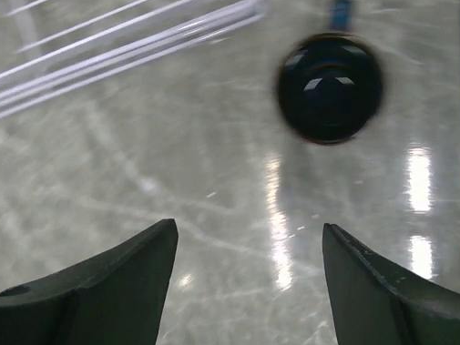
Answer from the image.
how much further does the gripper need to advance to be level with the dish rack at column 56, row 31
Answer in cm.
Roughly 22.6 cm.
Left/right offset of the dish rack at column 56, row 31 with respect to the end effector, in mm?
My estimate is 182 mm to the left.
